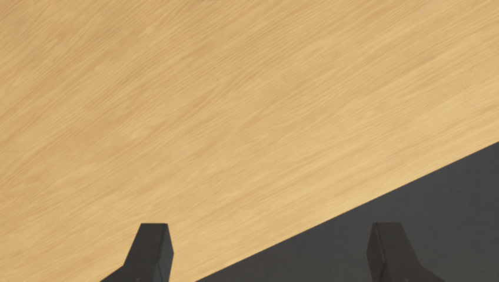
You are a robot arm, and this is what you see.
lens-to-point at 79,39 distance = 17.0 in
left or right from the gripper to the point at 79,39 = left
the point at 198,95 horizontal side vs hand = left
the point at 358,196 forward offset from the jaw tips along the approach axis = 11.7 in
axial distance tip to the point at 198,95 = 11.8 in
